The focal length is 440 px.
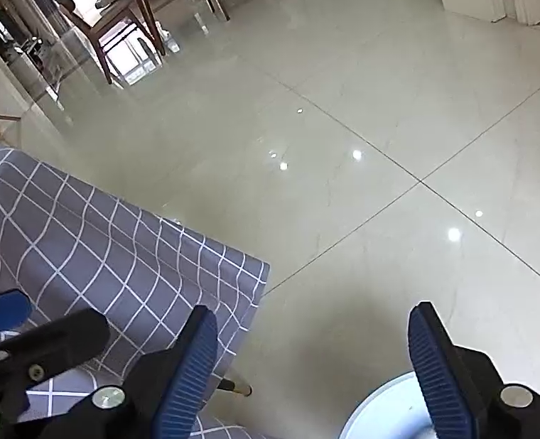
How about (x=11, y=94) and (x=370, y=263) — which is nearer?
(x=370, y=263)

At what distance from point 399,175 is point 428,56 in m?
0.570

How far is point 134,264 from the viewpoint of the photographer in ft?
1.349

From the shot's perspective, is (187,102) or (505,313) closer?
(505,313)

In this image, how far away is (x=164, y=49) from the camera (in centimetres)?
276.0

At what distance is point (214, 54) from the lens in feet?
7.378

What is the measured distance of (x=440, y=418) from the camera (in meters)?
0.083

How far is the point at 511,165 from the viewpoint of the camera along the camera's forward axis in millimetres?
906

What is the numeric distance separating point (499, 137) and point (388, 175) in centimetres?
30.5

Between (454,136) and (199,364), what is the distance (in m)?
1.101

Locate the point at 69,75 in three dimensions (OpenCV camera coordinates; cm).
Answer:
(-203.1, -139.8, 388.6)

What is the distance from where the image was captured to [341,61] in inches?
61.93

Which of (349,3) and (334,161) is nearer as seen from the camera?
(334,161)

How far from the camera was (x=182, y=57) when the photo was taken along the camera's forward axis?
2466 millimetres

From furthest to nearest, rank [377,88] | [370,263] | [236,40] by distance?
[236,40]
[377,88]
[370,263]

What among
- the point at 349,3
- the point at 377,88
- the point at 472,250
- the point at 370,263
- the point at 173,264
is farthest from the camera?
the point at 349,3

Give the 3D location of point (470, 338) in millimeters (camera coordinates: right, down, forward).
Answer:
(357, 219, 714)

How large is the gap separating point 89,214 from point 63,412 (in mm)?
206

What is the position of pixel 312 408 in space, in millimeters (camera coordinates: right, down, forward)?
(75, 358, 771)

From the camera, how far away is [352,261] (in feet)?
3.128

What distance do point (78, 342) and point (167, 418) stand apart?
7.3cm

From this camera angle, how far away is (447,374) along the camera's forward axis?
8.3cm

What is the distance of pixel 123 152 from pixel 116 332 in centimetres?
166.9
